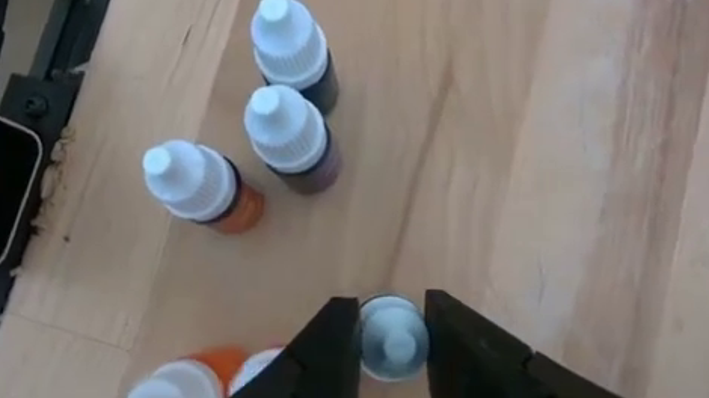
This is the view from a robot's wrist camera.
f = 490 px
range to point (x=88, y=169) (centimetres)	15.2
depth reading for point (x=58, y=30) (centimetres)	16.4
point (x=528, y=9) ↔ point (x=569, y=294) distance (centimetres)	8.3
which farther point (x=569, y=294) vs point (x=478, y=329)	point (x=569, y=294)
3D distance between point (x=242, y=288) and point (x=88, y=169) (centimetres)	6.3
